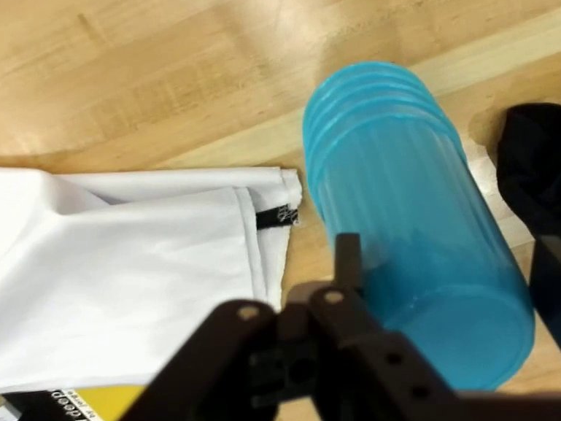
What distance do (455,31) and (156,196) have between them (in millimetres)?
229

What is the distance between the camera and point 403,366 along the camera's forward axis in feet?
0.296

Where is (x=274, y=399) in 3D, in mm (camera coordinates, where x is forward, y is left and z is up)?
(118, 1, -41)

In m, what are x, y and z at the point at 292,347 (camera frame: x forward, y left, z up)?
(0.114, -0.003, -0.029)

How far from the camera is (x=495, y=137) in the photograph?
0.345 meters

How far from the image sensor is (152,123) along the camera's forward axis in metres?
0.375

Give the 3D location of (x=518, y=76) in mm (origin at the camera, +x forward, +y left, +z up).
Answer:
(325, -152, 86)

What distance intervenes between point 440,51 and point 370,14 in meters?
0.049

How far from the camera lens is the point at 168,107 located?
36.8 cm

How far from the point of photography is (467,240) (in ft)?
0.512

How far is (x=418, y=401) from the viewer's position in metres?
0.082

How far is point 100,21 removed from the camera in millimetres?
348

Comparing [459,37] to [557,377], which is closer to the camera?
[459,37]

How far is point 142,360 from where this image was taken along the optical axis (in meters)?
0.435

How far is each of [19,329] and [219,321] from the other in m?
0.352

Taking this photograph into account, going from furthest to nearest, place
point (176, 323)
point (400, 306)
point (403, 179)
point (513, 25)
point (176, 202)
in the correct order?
1. point (176, 323)
2. point (176, 202)
3. point (513, 25)
4. point (403, 179)
5. point (400, 306)

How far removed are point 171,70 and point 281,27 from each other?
77 mm

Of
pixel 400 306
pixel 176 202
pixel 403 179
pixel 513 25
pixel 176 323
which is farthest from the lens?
pixel 176 323

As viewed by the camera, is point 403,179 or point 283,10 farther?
point 283,10

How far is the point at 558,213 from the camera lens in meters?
0.282

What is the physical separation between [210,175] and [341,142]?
18.5cm

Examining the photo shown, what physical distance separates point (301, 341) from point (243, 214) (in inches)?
10.32

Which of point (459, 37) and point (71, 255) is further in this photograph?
point (71, 255)
